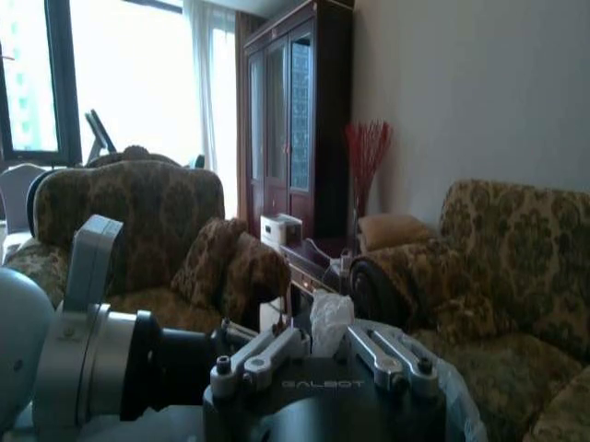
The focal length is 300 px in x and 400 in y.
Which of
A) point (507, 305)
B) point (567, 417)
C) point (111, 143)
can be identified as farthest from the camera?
point (111, 143)

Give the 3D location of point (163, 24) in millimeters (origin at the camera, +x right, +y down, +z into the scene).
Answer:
(-1658, -1847, 3651)

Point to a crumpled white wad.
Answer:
(330,314)

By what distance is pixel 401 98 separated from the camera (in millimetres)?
2374

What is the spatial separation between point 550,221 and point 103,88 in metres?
4.129

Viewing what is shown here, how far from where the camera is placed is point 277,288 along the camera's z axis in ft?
5.098

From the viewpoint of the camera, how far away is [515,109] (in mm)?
1722

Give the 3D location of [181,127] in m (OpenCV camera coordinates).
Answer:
(-1.524, -0.950, 3.870)

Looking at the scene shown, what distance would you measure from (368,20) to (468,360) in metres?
2.250

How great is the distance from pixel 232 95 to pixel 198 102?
0.443 meters

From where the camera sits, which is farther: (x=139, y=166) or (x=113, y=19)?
(x=113, y=19)

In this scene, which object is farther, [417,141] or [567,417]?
[417,141]

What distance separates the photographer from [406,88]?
233.5 centimetres

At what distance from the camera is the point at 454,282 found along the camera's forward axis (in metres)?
1.422

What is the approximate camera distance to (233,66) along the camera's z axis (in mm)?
3849

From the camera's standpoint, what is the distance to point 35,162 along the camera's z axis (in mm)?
3203

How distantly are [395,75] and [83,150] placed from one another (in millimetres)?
3378

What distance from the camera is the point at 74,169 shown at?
159.8 centimetres
